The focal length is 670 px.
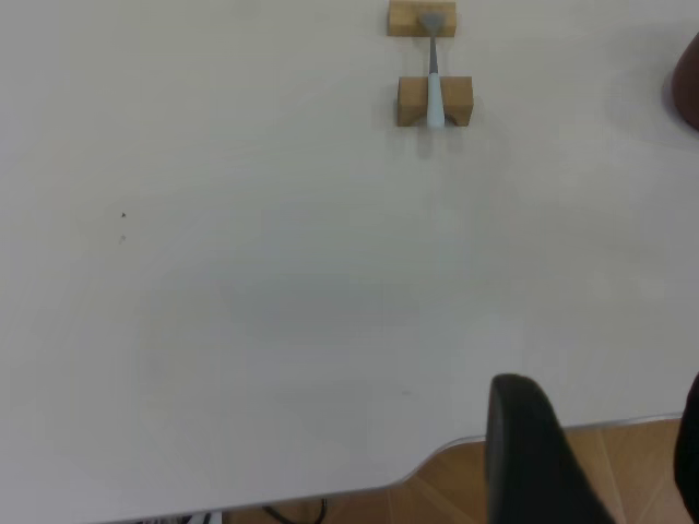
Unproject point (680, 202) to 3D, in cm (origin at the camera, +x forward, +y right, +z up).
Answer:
(54.2, 26.0, 5.4)

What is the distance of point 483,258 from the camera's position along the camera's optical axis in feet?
1.719

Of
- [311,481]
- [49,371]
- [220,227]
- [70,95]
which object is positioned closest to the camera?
[311,481]

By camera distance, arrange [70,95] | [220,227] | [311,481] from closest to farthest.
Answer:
[311,481], [220,227], [70,95]

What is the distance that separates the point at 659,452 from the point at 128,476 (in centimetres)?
131.0

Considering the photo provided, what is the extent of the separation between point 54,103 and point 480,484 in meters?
1.156

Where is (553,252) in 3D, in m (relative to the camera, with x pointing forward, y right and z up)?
(0.525, 0.153, 0.014)

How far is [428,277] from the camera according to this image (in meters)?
0.517

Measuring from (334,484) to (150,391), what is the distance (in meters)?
0.148

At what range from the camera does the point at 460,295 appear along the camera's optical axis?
51.0 cm

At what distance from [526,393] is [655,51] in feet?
1.941

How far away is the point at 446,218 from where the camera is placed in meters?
0.539

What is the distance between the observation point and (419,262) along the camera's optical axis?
1.717 ft

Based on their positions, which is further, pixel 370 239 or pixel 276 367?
pixel 370 239

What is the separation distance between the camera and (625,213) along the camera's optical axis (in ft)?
1.768

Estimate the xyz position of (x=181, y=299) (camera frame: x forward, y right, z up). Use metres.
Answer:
(0.513, -0.134, -0.023)

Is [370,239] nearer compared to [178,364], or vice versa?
[178,364]

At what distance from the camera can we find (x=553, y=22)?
24.71 inches

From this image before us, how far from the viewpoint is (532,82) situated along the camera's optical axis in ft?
1.961

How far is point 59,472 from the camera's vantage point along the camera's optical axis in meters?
0.459

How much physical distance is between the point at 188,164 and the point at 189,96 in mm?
72

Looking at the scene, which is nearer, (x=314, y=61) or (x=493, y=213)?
(x=493, y=213)

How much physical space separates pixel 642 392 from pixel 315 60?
1.286 ft
